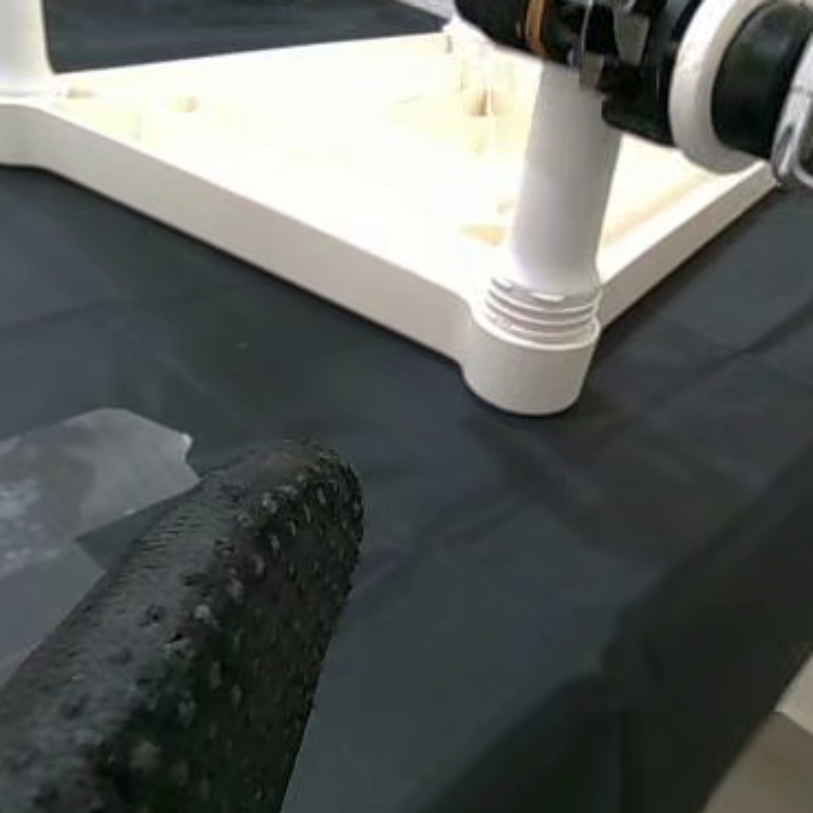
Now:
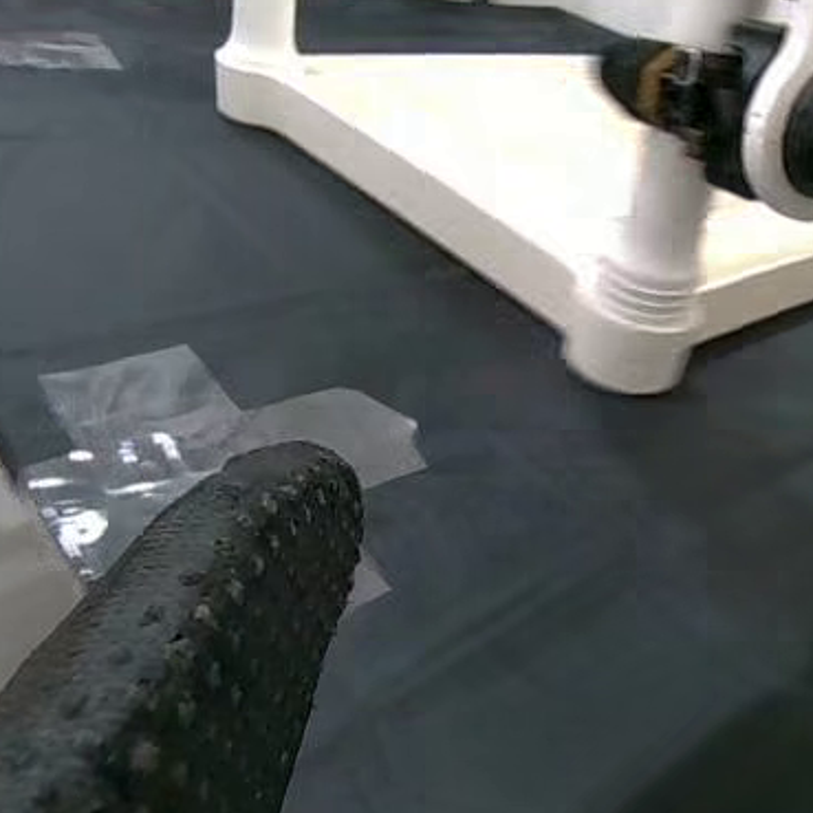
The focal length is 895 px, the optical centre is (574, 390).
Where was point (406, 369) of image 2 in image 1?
[206, 399]
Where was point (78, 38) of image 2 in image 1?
out of view
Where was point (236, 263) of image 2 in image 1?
out of view
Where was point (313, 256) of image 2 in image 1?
[94, 278]
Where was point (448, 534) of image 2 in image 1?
hidden
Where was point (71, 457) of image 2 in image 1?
out of view
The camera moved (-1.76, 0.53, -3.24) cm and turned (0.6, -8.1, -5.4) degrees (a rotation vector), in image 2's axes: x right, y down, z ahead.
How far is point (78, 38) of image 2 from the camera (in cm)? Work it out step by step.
Match in image 1: out of view, so can't triangulate
Depth by eye ~ 63.5 cm
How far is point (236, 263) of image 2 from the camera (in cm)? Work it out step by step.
Match in image 1: out of view, so can't triangulate
Depth by eye ~ 42.0 cm
